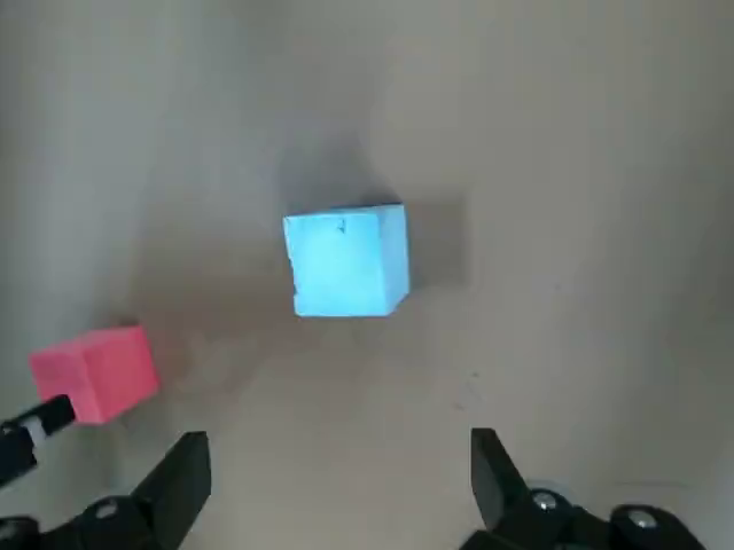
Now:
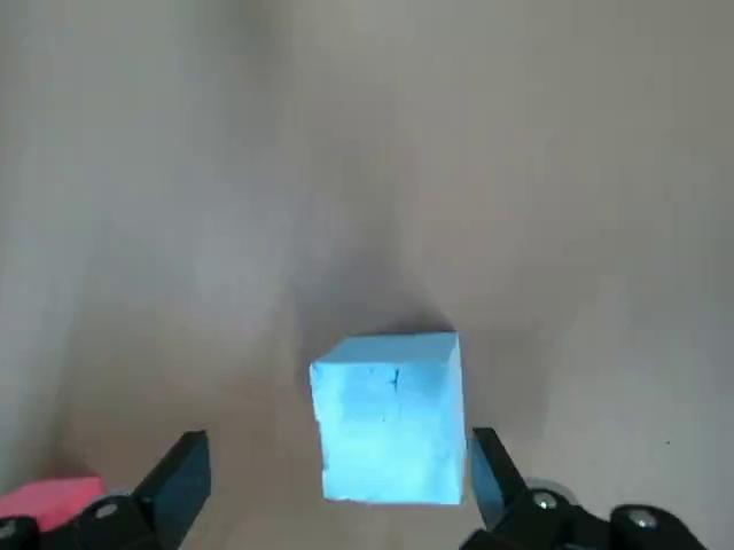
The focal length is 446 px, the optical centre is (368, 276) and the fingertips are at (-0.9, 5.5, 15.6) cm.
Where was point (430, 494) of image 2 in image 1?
[369, 309]
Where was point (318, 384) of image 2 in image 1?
[289, 231]
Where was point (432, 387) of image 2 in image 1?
[371, 233]
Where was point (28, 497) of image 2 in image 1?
[91, 339]
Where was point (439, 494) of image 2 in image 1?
[375, 309]
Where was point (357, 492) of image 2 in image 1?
[319, 309]
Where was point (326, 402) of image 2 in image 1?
[295, 245]
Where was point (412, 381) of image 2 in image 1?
[356, 228]
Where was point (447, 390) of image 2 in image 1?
[384, 237]
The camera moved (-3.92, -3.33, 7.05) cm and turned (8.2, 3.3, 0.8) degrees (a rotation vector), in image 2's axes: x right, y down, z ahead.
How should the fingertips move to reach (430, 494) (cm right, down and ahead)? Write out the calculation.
In image 1: (369, 309)
Lens distortion: small
Without the rotation = (369, 309) rotated by (-8.2, -3.3, -0.8) degrees = (344, 375)
Shift in y = 375 − 494 = -119 px
Pixels from centre = 375 − 276 = 99 px
Depth = (focal length × move down − pixels from centre × move ahead) / shift = (446 × (-3.33) − 99 × 7.05) / (-119) = (-1485.18 − 697.95) / (-119) = -2183.13 / (-119) = 18.3 cm
Right of the camera = (x − centre x) × depth / focal length = (430 − 368) × 18.3 / 446 = 2.5 cm
Down from the camera = (y − centre y) × depth / focal length = (494 − 276) × 18.3 / 446 = 8.9 cm
Offset = (right, down, depth) − fingertips = (2.5, 8.9, 18.3) − (-0.9, 5.5, 15.6) = (3.4, 3.4, 2.7) cm
If I closed now, would that point be between the fingertips? no
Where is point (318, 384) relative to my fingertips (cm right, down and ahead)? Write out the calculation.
In image 1: (289, 231)
Lens distortion: small
Without the rotation = (289, 231) rotated by (-8.2, -3.3, -0.8) degrees = (262, 296)
Shift in y = 296 − 384 = -88 px
Pixels from centre = 296 − 276 = 20 px
Depth = (focal length × move down − pixels from centre × move ahead) / shift = (446 × (-3.33) − 20 × 7.05) / (-88) = (-1485.18 − 141) / (-88) = -1626.18 / (-88) = 18.5 cm
Right of the camera = (x − centre x) × depth / focal length = (318 − 368) × 18.5 / 446 = -2.1 cm
Down from the camera = (y − centre y) × depth / focal length = (384 − 276) × 18.5 / 446 = 4.5 cm
Offset = (right, down, depth) − fingertips = (-2.1, 4.5, 18.5) − (-0.9, 5.5, 15.6) = (-1.2, -1.0, 2.9) cm
If I closed now, would that point be between the fingertips? no
